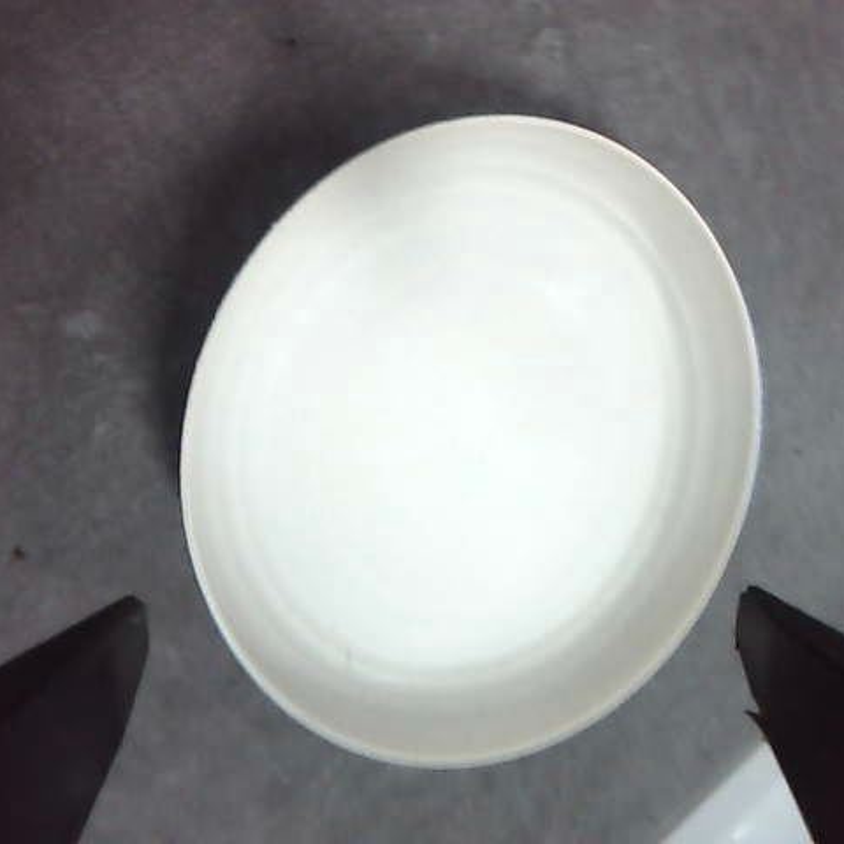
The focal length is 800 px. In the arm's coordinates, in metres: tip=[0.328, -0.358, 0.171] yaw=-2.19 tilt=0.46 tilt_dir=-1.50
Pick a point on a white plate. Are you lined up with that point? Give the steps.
White plate: at (468, 442)
Spot straight below the gripper: (296, 489)
Offset right in the picture ~ 0.059 m
Offset up in the picture ~ 0.012 m
Picture right, in the arm's axes = (cos(yaw), sin(yaw)) = (cos(-2.19), sin(-2.19)) = (-0.580, -0.814)
Picture up, in the arm's axes = (-sin(yaw), cos(yaw)) = (0.814, -0.580)
Move = offset right * picture right + offset up * picture up = 0.059 * (-0.580, -0.814) + 0.012 * (0.814, -0.580) = (-0.024, -0.055) m
Target = tip + move = (0.328, -0.358) + (-0.024, -0.055) = (0.304, -0.413) m
Distance to move = sqrt((-0.024)**2 + (-0.055)**2) = 0.060 m
Lined up (within 0.02 m)? 0.060 >= 0.02, so no
